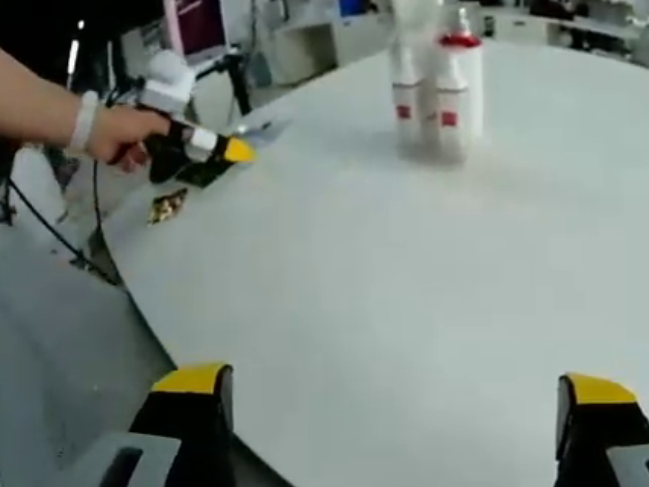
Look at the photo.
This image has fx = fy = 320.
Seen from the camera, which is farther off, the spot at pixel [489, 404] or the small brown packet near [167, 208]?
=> The small brown packet near [167, 208] is the more distant one.
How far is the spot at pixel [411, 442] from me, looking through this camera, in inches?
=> Roughly 5.4 inches from the viewpoint.
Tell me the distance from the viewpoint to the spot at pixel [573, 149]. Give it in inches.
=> Approximately 10.6 inches.
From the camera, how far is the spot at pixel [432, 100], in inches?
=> It's about 10.8 inches away.
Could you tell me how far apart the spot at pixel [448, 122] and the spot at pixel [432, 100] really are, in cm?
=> It comes to 2.8 centimeters.
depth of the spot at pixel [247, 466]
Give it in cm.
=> Its depth is about 15.1 centimeters.
